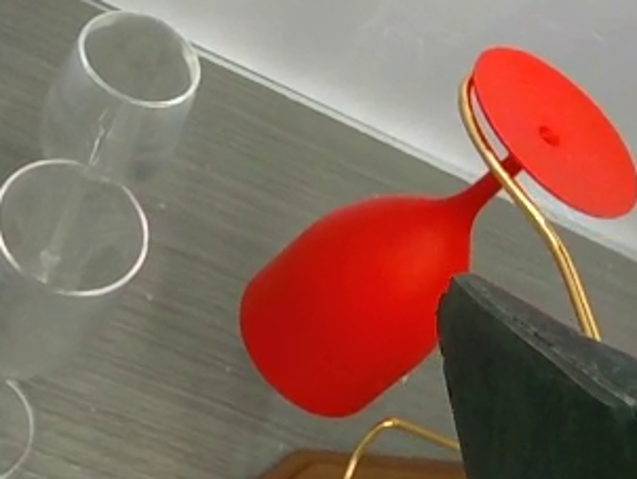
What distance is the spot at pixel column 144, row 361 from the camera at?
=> About 48.7 cm.
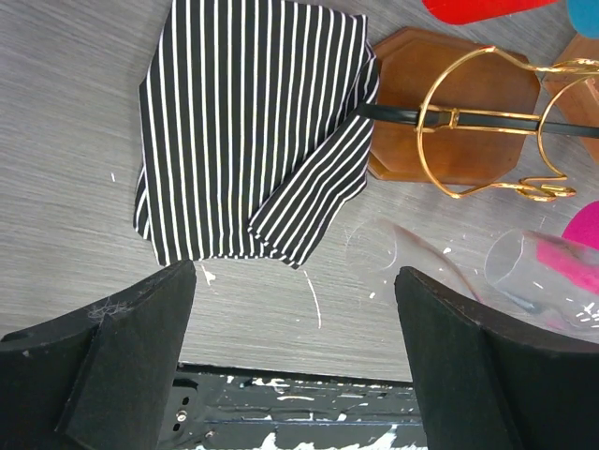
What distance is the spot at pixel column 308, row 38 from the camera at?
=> About 28.5 cm.
